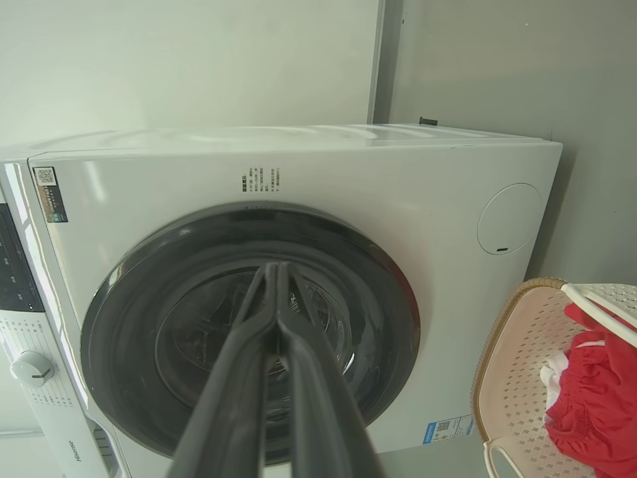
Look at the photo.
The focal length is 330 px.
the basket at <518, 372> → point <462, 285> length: 6 inches
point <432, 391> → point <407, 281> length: 11 inches
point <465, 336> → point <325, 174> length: 15 inches
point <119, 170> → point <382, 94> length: 36 inches
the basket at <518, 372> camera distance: 20 inches
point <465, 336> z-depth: 23 inches
